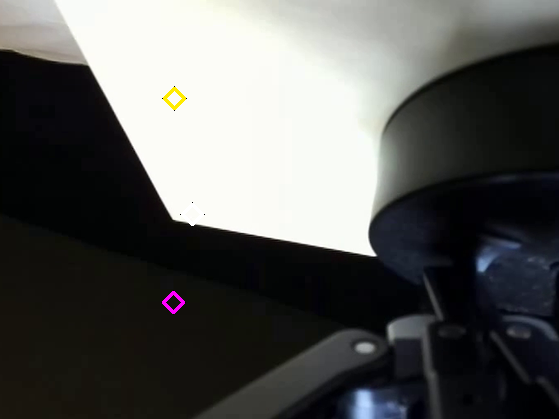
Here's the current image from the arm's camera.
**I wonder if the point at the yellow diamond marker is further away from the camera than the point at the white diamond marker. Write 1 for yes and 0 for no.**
0

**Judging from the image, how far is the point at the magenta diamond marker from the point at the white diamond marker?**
80.2 inches

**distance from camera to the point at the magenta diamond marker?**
88.8 inches

